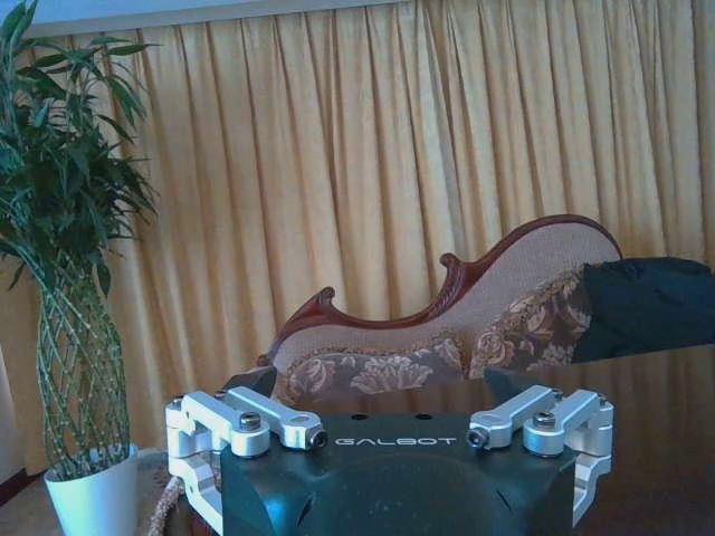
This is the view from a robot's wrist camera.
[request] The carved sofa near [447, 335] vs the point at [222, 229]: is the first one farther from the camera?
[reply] No.
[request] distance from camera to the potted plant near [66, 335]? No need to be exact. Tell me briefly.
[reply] The potted plant near [66, 335] is at a depth of 1.7 metres.
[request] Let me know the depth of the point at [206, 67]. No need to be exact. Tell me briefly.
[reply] Looking through the camera, the point at [206, 67] is about 2.3 metres away.
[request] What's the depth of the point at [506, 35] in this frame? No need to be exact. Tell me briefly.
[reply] Measured from the camera, the point at [506, 35] is 2.5 metres away.
